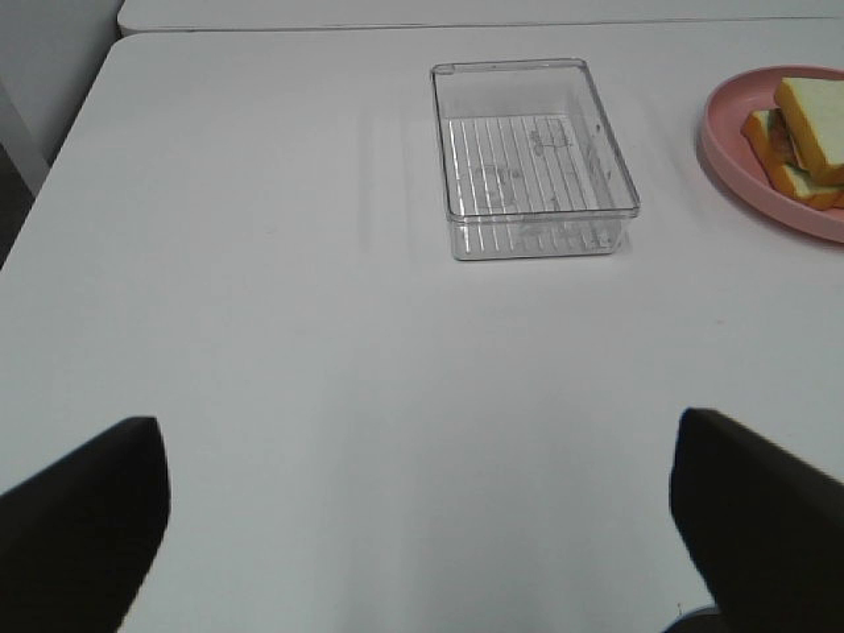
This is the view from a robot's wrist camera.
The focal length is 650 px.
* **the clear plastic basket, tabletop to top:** 4.4 cm.
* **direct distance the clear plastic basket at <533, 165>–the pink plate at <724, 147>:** 16.1 cm.
